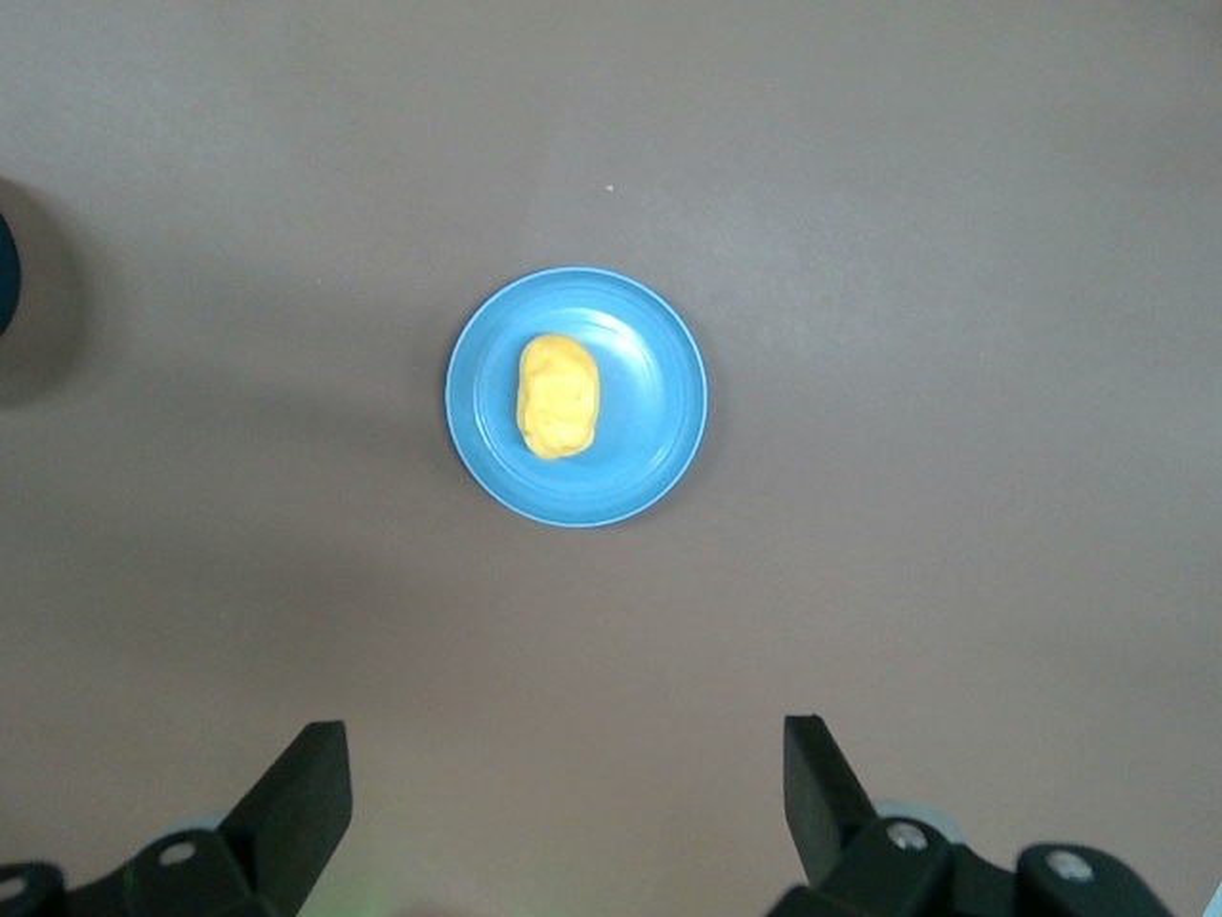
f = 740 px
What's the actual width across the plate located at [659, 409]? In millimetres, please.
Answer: 198 mm
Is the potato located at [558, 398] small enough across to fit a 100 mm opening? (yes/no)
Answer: yes
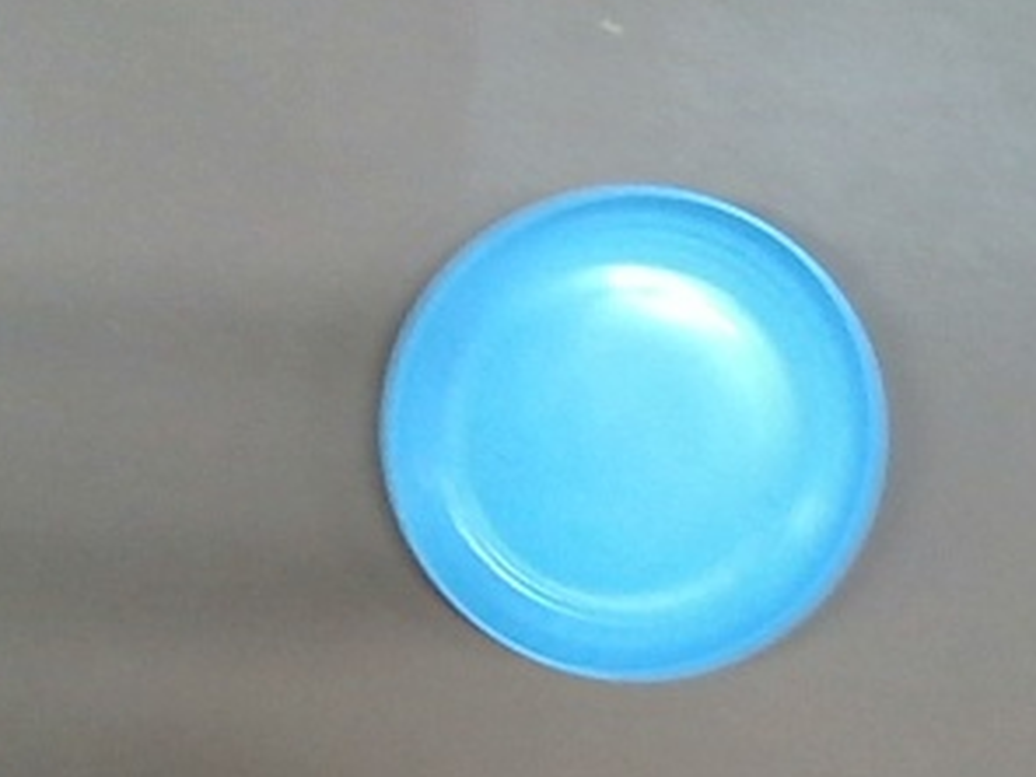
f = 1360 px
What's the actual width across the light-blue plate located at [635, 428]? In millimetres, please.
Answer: 200 mm
